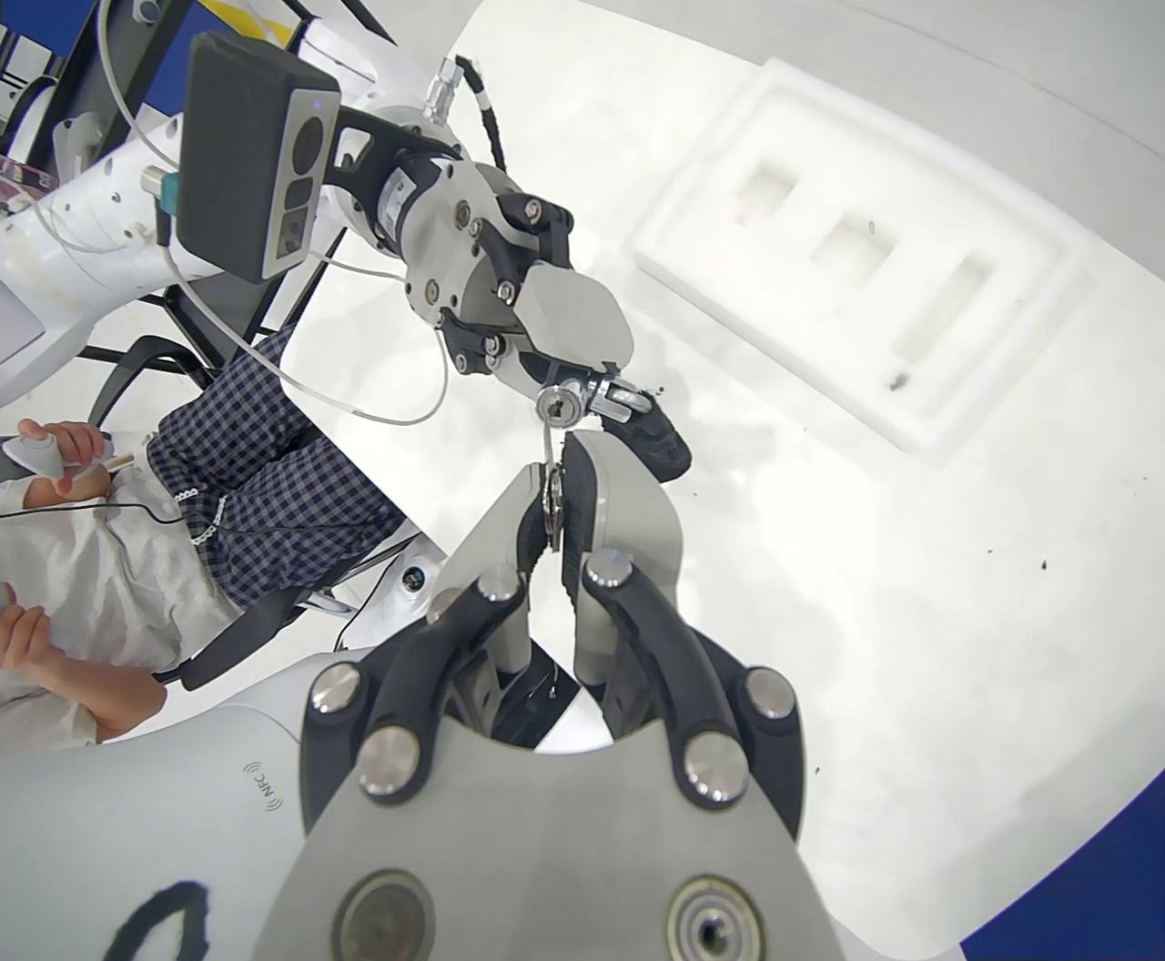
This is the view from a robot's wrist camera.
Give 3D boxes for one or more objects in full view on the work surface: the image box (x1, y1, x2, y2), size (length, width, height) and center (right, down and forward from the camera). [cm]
1. white foam tray: [633, 60, 1096, 451], [31.5, 23.0, 3.9], [22.7, -19.9, 35.3] cm

